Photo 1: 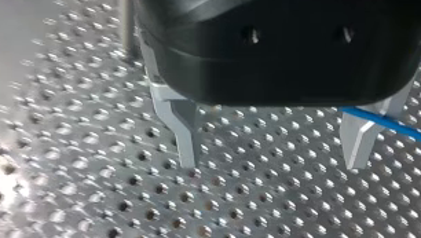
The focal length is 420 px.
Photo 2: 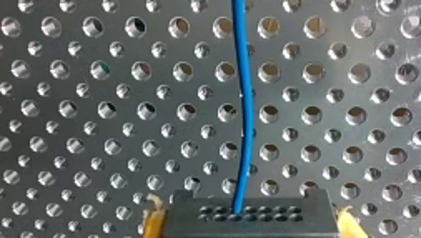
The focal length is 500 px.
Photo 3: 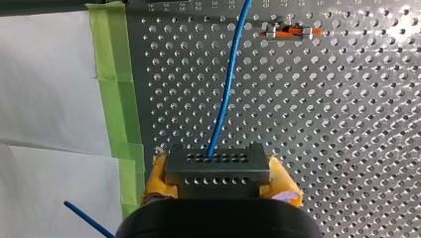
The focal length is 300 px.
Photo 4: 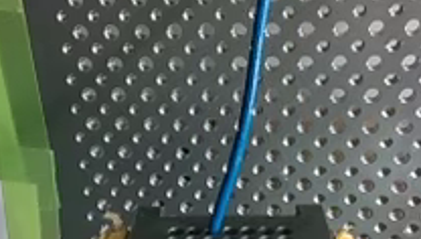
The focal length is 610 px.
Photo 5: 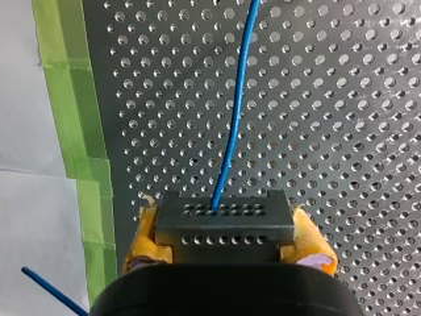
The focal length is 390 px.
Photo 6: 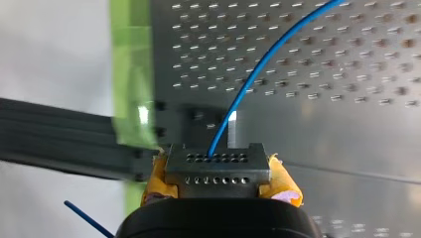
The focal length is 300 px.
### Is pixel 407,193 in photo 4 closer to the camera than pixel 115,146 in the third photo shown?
Yes.

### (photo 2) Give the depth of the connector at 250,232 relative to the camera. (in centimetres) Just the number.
12.2

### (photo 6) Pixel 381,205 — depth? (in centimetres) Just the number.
28.1

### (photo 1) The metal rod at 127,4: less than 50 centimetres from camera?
Yes.

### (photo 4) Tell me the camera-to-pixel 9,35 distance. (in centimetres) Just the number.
39.7

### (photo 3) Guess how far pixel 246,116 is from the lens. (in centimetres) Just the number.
39.6

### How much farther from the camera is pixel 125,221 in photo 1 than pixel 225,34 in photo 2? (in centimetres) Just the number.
7.4

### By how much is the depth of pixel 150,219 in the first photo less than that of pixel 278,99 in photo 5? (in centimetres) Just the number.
6.1

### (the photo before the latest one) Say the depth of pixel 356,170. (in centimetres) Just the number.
38.2

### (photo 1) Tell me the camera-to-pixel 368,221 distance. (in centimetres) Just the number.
34.1

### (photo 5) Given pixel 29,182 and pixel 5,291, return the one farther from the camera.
pixel 5,291

